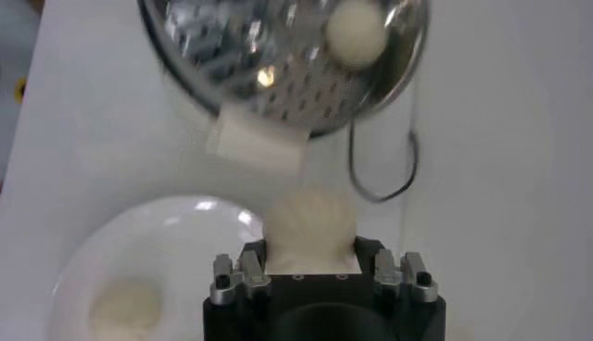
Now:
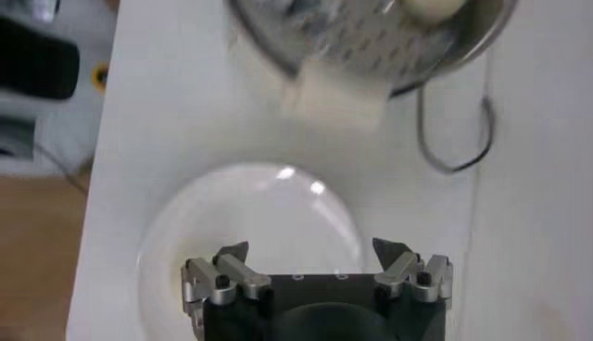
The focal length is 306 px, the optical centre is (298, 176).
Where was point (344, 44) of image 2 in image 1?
[269, 88]
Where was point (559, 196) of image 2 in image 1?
[474, 221]
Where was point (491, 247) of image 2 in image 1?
hidden
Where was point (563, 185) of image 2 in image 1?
[478, 211]
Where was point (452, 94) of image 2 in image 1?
[381, 128]
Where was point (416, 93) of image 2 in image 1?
[348, 126]
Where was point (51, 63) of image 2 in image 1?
out of view
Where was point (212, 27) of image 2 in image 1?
[143, 56]
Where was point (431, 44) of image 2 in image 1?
[352, 89]
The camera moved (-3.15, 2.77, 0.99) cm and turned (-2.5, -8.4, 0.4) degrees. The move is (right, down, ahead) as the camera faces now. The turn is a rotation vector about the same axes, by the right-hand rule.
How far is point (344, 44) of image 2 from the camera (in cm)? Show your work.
Match in image 1: (269, 88)
Lens distortion: small
With the camera's turn undone = (269, 88) rotated by (2.5, 8.4, -0.4) degrees = (313, 74)
Parallax in x = 313 - 344 = -31 px
Pixels from centre = 313 - 298 = 15 px
Depth = (focal length × move right - pixels from centre × move ahead) / parallax = (306 × (-3.15) - 15 × 0.99) / (-31) = (-963.9 - 14.85) / (-31) = -978.75 / (-31) = 31.6 cm
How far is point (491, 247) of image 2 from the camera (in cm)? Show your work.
Match in image 1: hidden, so can't triangulate
Depth ≈ 53.7 cm
